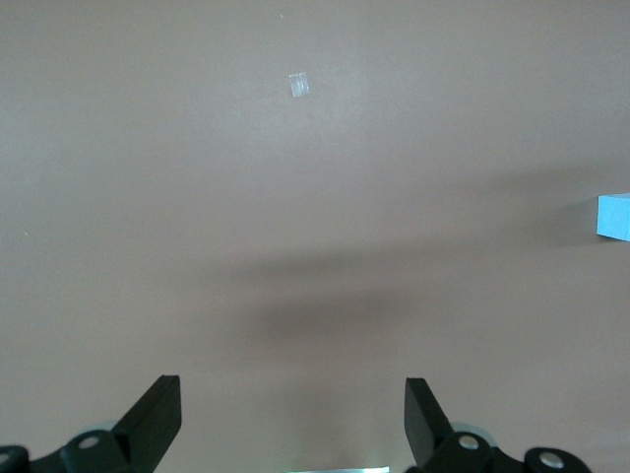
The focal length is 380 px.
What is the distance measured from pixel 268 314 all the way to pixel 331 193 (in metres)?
0.215

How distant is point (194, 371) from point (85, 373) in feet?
0.601

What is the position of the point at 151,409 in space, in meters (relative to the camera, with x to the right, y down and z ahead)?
(-0.055, 0.055, 0.124)

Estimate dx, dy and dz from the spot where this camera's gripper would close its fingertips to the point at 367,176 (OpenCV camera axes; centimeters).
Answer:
(8.3, -15.6, 39.9)

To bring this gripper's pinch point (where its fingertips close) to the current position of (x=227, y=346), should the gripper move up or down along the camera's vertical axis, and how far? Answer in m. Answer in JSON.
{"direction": "down", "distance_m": 0.109}

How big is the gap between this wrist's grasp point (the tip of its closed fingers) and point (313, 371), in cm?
48.7

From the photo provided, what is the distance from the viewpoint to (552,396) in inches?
24.95

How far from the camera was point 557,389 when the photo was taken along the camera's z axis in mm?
631

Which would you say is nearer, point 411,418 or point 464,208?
point 411,418

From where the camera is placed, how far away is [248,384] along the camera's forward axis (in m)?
0.632

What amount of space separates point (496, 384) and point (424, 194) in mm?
343

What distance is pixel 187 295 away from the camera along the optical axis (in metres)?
0.601

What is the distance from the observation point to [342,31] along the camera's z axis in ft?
1.717

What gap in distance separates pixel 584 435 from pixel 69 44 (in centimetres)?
101.3

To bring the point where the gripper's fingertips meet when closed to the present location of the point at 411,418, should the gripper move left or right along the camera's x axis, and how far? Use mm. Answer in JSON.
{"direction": "right", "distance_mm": 45}

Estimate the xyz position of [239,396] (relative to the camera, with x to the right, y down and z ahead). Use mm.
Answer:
(-131, 261, 636)

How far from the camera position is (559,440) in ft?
2.134

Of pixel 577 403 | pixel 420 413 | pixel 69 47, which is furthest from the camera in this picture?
pixel 577 403

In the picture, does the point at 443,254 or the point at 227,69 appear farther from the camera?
the point at 443,254

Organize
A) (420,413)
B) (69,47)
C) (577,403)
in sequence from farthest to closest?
(577,403) → (69,47) → (420,413)

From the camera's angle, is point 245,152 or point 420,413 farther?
point 245,152

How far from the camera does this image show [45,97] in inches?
21.34

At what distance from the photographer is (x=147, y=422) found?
0.121 meters

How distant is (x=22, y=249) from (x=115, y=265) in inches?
5.74

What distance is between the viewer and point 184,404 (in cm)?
63.9

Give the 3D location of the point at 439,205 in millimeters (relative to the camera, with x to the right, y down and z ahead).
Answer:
(182, -53, 571)

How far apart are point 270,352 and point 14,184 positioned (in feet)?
1.524
